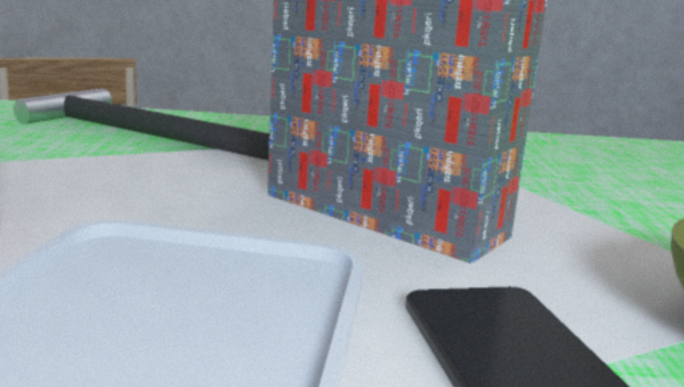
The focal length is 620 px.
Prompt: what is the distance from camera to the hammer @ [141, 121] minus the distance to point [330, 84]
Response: 8.1 inches.

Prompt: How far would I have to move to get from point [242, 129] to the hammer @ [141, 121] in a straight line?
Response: 4.8 inches.

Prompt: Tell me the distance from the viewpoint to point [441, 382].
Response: 10.2 inches.

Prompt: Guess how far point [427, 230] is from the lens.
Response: 15.3 inches.

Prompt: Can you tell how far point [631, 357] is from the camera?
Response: 11.4 inches.

